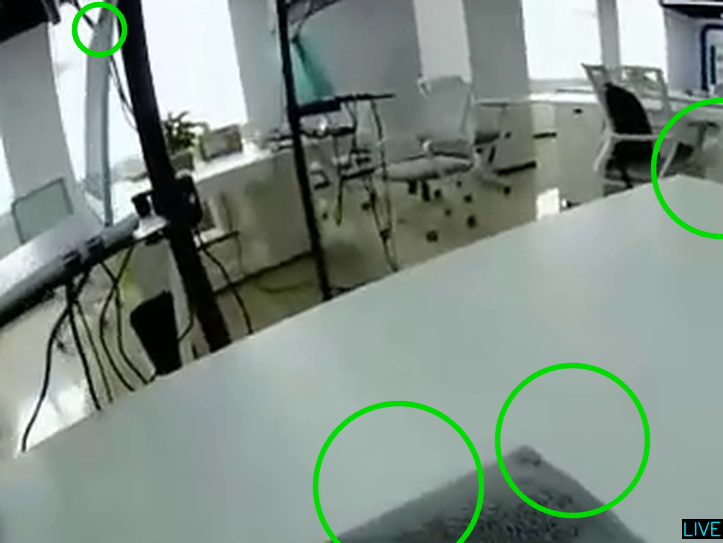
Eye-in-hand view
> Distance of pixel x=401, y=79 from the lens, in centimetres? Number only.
445
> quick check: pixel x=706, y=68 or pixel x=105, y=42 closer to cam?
pixel x=105, y=42
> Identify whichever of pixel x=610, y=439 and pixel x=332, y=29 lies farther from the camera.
pixel x=332, y=29
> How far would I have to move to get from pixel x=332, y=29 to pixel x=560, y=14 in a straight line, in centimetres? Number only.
271
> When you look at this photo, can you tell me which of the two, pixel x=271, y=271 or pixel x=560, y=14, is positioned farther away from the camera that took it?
pixel x=560, y=14
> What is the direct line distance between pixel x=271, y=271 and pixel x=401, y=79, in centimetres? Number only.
271
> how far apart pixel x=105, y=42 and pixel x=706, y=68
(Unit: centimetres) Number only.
792
